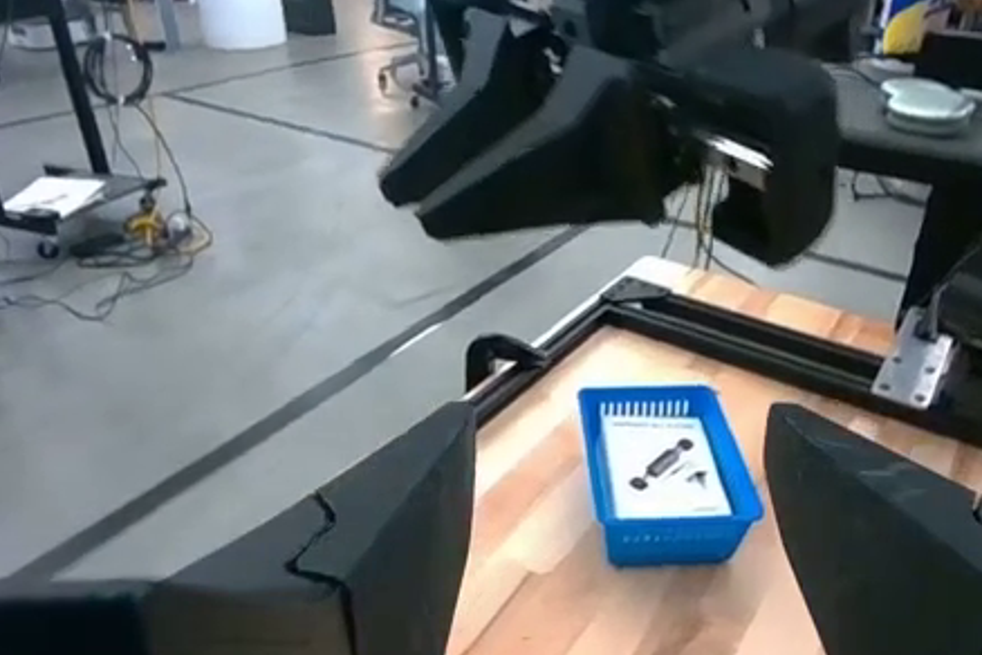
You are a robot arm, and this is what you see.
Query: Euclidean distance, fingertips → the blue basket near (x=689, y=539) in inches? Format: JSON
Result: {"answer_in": 16.3}
